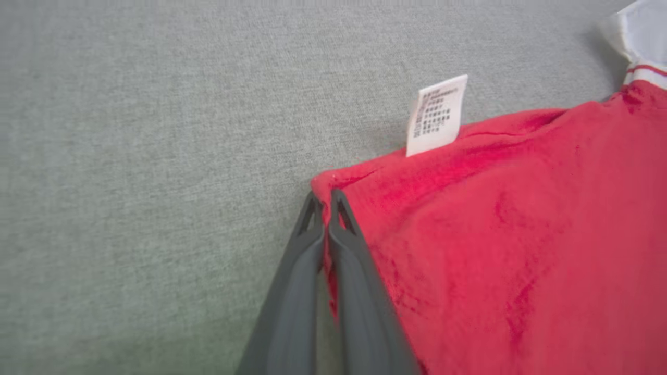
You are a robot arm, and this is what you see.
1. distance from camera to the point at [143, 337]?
about 0.090 m
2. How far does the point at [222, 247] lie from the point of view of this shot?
about 0.103 m
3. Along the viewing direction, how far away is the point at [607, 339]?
about 0.109 m
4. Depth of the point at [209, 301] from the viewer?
about 0.096 m
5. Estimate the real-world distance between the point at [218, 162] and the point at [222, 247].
about 0.038 m
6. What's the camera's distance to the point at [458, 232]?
about 0.116 m
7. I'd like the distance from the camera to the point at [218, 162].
about 0.115 m
